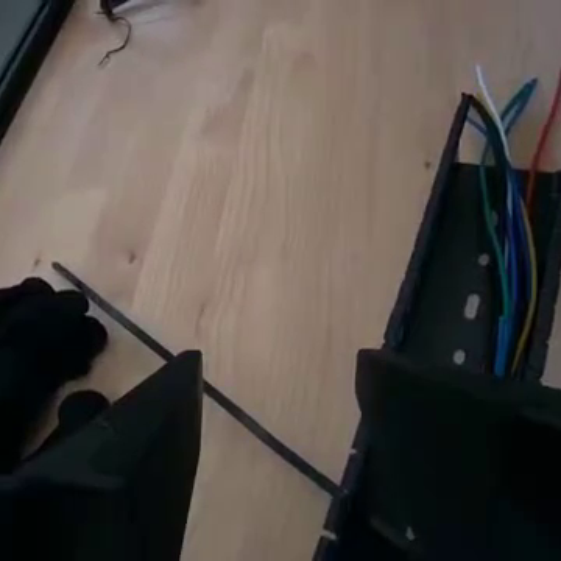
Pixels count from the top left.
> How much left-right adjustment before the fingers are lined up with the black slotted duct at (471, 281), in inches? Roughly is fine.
right by 4
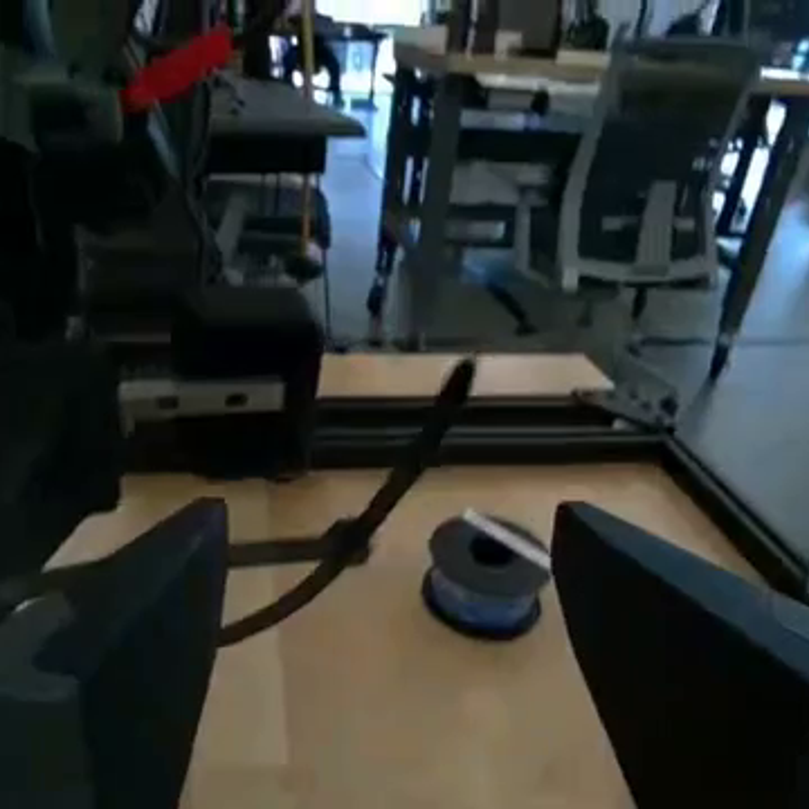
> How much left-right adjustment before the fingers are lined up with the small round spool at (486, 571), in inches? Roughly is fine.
right by 3
